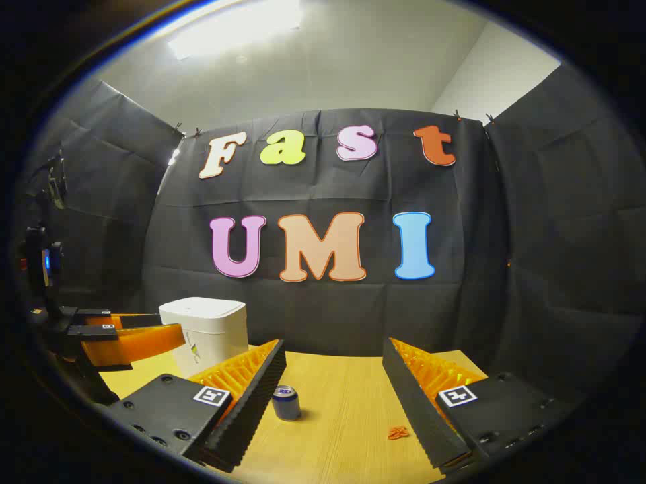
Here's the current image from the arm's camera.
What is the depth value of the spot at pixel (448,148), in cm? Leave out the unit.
77.3
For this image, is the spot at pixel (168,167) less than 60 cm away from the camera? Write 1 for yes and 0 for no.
0
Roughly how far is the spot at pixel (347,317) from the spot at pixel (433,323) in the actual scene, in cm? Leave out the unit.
32.8
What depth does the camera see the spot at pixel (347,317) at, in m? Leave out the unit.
0.774
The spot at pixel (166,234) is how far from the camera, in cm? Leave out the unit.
93.1
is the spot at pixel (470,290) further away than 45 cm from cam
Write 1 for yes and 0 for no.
1
